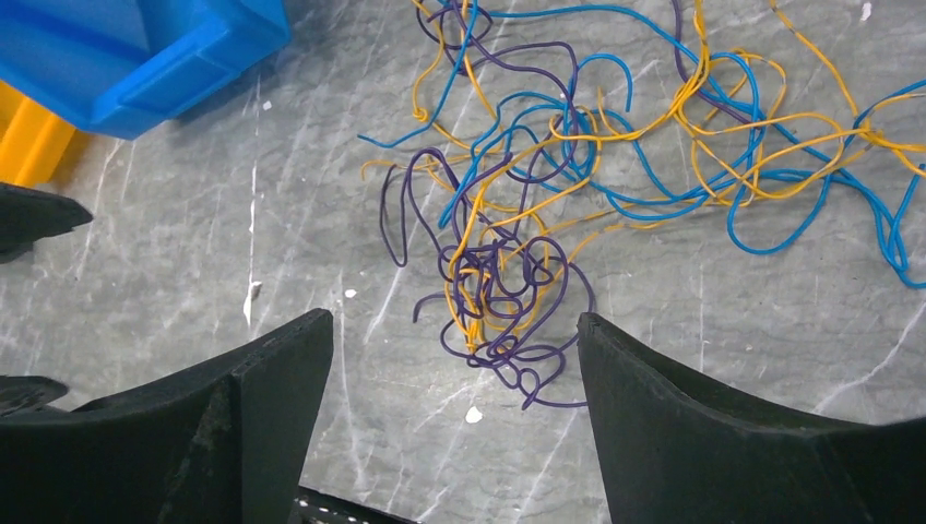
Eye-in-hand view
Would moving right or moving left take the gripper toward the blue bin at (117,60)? left
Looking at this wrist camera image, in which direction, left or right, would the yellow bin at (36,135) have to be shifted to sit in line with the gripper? right
